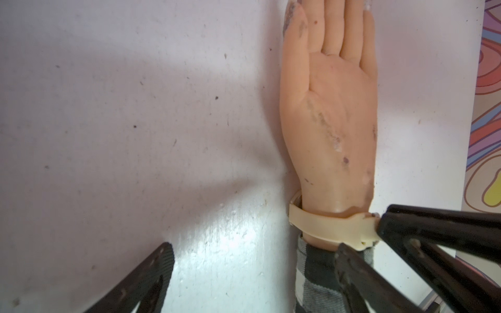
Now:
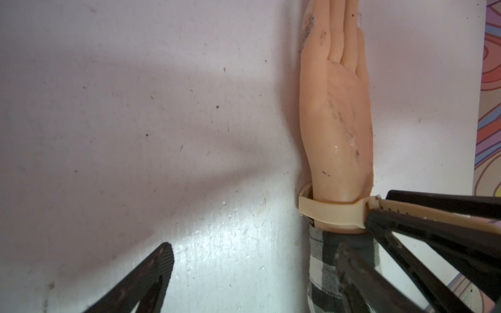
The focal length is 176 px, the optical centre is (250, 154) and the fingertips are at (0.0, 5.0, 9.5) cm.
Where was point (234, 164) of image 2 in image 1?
[234, 162]
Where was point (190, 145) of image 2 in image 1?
[184, 140]
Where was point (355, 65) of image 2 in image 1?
[359, 56]
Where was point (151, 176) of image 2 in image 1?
[140, 174]
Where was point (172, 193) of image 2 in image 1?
[163, 194]
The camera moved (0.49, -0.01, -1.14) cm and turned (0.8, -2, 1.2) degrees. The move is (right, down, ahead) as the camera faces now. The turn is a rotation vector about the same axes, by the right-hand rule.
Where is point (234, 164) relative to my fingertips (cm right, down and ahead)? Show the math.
In image 1: (234, 162)
Lens distortion: small
Corrected for the turn = (234, 162) rotated by (-0.8, 2, -1.2) degrees = (240, 165)
Disparity in x = 240 - 234 = 6 px, too small to triangulate
Depth by eye: about 12.7 cm
Right of the camera = (x - centre x) * depth / focal length = (234 - 250) * 12.7 / 176 = -1.2 cm
Down from the camera = (y - centre y) * depth / focal length = (164 - 154) * 12.7 / 176 = 0.7 cm
Offset = (right, down, depth) - fingertips = (-1.2, 0.7, 12.7) - (0.0, 5.0, 9.5) = (-1.2, -4.3, 3.2) cm
Would the fingertips close on that exact spot? no
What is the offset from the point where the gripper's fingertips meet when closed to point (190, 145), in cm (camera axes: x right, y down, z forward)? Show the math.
In image 1: (184, 140)
Lens distortion: small
Corrected for the turn = (184, 140) rotated by (-0.8, 2, -1.2) degrees = (191, 144)
Disparity in x = 191 - 190 = 1 px, too small to triangulate
Depth by eye: about 11.1 cm
Right of the camera = (x - centre x) * depth / focal length = (190 - 250) * 11.1 / 176 = -3.8 cm
Down from the camera = (y - centre y) * depth / focal length = (145 - 154) * 11.1 / 176 = -0.6 cm
Offset = (right, down, depth) - fingertips = (-3.8, -0.6, 11.1) - (0.0, 5.0, 9.5) = (-3.8, -5.6, 1.6) cm
Would the fingertips close on that exact spot? no
